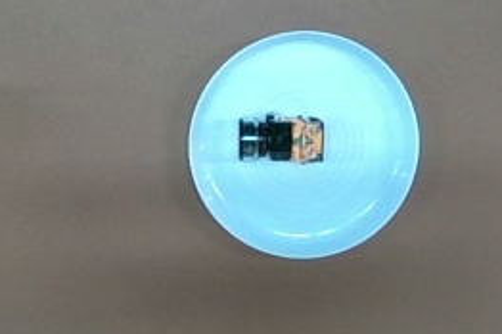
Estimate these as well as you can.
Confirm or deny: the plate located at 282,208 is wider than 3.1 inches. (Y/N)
Y.
